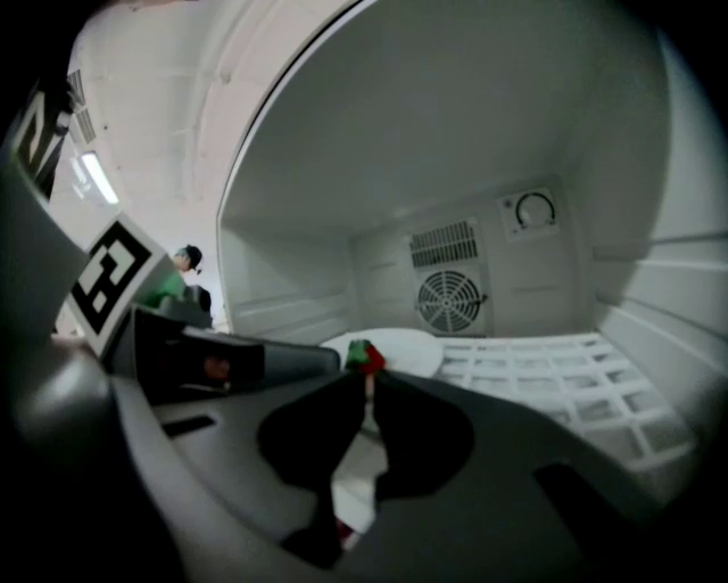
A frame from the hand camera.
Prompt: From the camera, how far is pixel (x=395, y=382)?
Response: Pixel (x=395, y=382) sits about 8.4 cm away.

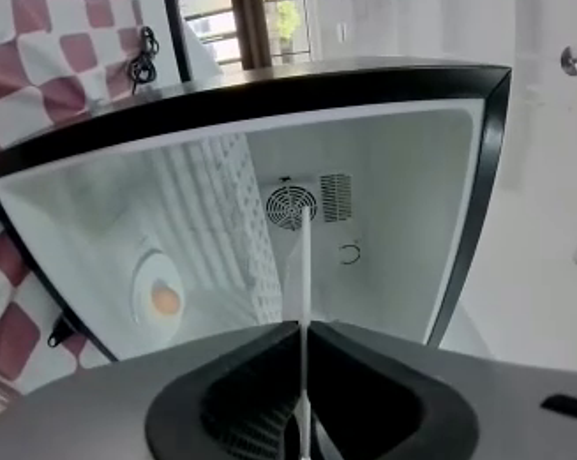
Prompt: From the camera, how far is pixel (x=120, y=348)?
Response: Pixel (x=120, y=348) sits about 33.8 cm away.

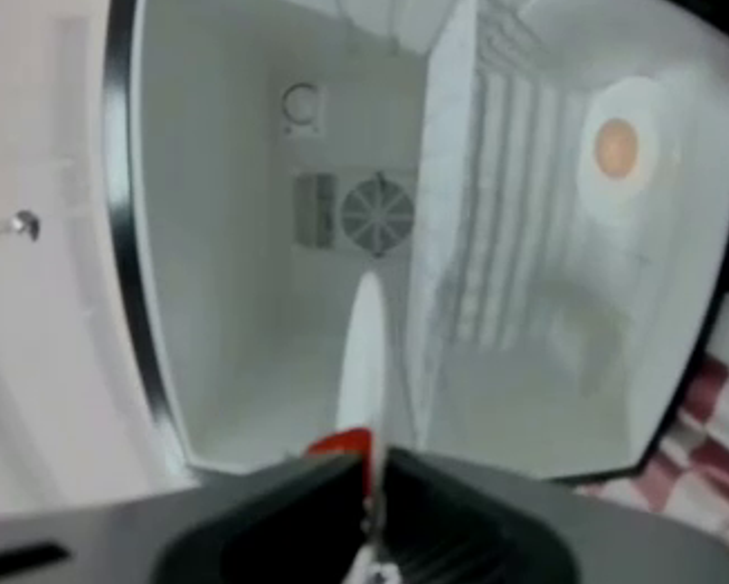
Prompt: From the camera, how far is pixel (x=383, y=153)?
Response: Pixel (x=383, y=153) sits about 35.8 cm away.

